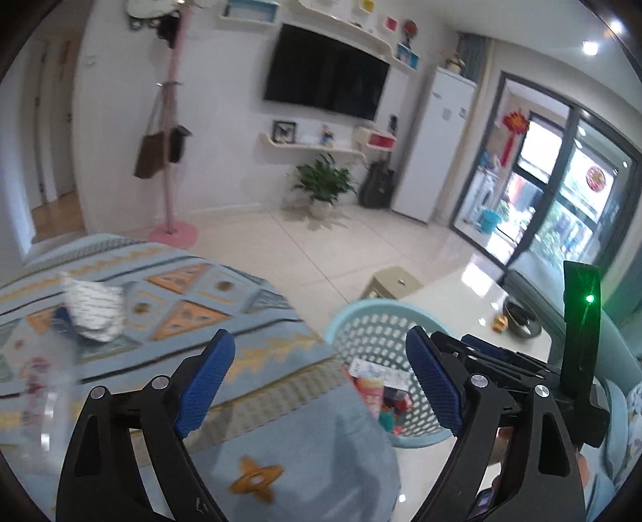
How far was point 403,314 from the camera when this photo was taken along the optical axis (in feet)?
1.423

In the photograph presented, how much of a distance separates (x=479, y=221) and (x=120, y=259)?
13.182ft

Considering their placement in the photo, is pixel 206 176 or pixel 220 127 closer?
pixel 220 127

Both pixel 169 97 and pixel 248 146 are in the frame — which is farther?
pixel 248 146

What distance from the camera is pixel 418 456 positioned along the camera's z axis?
360mm

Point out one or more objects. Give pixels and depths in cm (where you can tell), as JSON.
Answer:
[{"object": "glossy white tabletop", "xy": [462, 293], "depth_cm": 91.7}, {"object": "crumpled white printed wrapper", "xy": [94, 313]}, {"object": "patterned light-blue cloth", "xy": [249, 337], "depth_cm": 20.8}]

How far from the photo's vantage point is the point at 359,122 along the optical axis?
75.56 inches

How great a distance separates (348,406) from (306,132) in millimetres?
1953

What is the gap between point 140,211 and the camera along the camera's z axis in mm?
1347

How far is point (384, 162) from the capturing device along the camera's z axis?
7.596ft

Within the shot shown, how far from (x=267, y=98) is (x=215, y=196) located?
802 millimetres

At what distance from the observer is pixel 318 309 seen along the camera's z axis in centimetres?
127.1

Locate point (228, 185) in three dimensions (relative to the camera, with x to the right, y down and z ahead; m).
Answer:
(-0.682, -0.597, 1.661)

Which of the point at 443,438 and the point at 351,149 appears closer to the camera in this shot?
the point at 443,438

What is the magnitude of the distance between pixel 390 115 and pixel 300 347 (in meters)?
2.479

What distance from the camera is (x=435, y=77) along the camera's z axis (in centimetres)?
163.6

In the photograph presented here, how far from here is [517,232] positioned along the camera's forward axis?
2890mm

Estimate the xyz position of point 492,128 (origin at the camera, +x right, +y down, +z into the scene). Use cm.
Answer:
(193.4, -155.5, 194.8)
